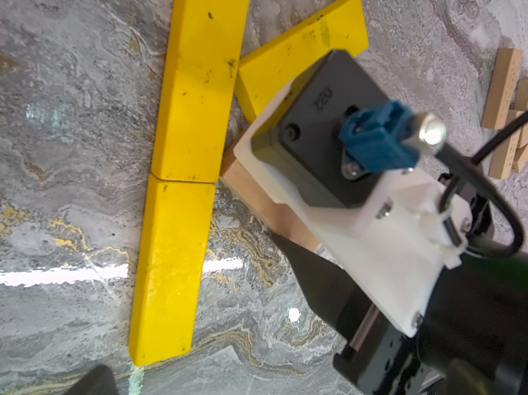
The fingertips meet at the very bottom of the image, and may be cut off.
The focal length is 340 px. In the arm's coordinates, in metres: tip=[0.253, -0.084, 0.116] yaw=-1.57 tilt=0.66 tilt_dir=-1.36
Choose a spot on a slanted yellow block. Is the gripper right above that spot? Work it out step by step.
Slanted yellow block: at (179, 202)
Going straight down, the gripper lands at: (168, 247)
Error right in the image ≈ 0.007 m
Error up in the image ≈ 0.019 m
Image right, in the arm's axes = (cos(yaw), sin(yaw)) = (cos(-1.57), sin(-1.57)) = (0.001, -1.000)
Image up, in the arm's axes = (-sin(yaw), cos(yaw)) = (1.000, 0.001)
Move = error right * image right + error up * image up = 0.007 * (0.001, -1.000) + 0.019 * (1.000, 0.001) = (0.019, -0.007) m
New position = tip + move = (0.253, -0.084) + (0.019, -0.007) = (0.272, -0.091) m
Distance to move = sqrt(0.019^2 + (-0.007)^2) = 0.02025 m
Lined up (within 0.02 m)? 0.02025 >= 0.02, so no
